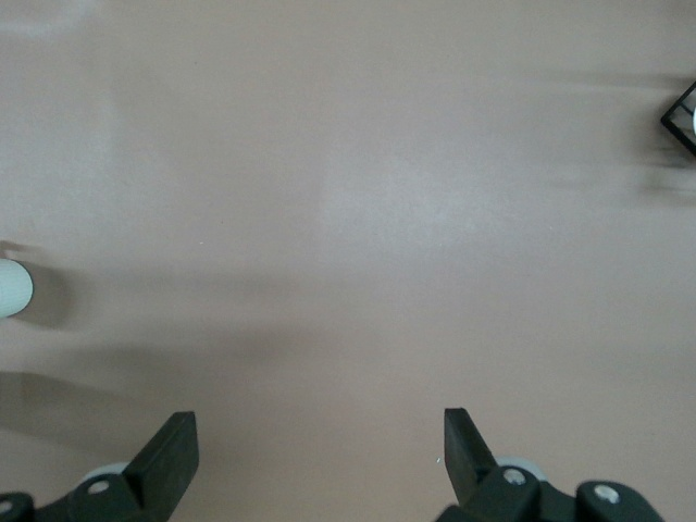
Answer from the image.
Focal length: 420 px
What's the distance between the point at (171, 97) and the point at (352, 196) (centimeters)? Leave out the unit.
26.9

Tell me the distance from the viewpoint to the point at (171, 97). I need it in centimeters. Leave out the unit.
54.3

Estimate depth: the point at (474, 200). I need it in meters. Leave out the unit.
0.557

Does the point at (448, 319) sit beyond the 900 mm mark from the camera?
No

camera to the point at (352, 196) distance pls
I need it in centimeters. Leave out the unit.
55.5

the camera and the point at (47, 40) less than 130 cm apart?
Yes

